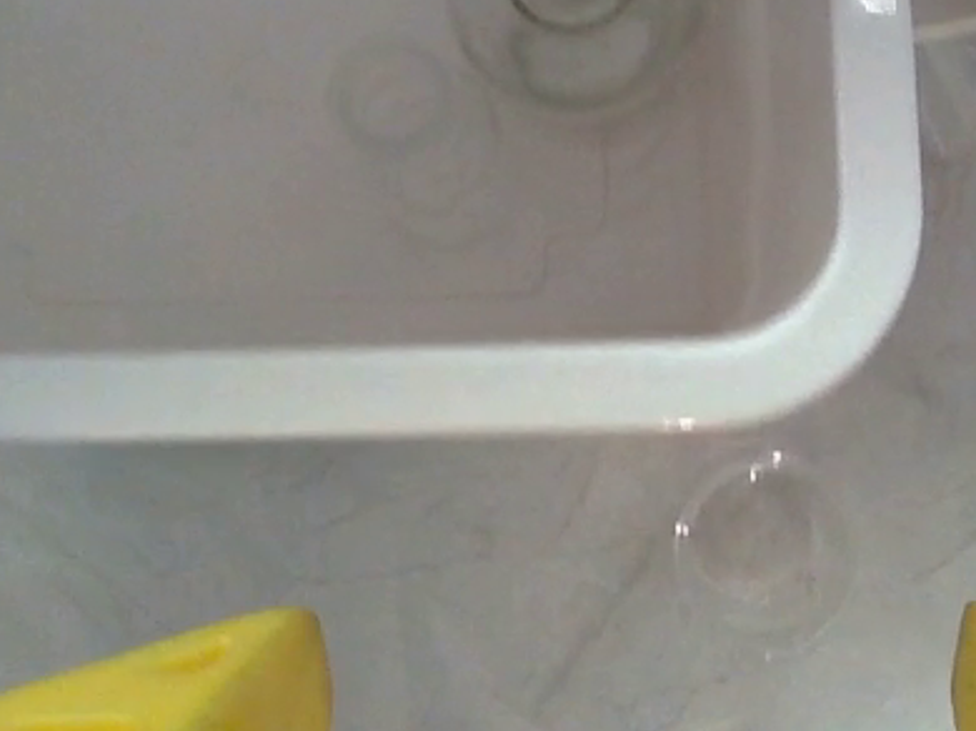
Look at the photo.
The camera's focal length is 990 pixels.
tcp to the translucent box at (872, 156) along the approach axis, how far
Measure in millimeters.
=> 78 millimeters
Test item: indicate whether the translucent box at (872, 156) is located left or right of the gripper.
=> right
